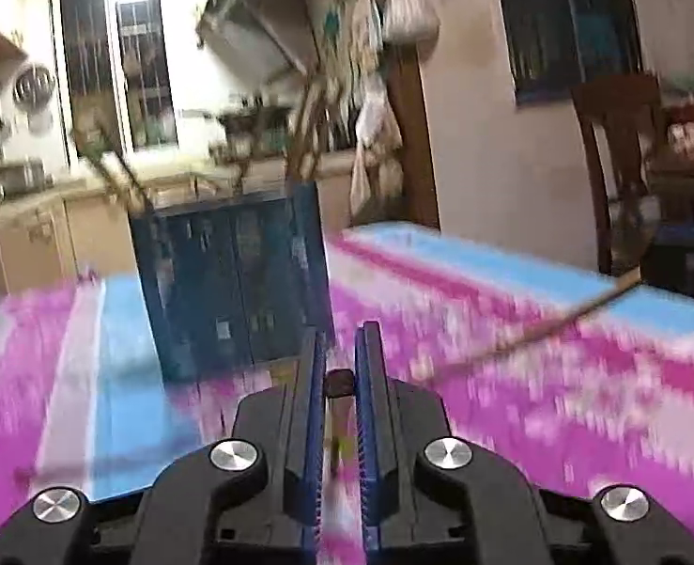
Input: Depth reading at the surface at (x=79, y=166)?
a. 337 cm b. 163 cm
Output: a
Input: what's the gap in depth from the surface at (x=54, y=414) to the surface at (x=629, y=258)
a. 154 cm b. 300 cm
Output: a
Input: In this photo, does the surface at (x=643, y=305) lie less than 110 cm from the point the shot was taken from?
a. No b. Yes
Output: b
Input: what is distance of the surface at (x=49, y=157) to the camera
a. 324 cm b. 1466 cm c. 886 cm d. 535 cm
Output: a
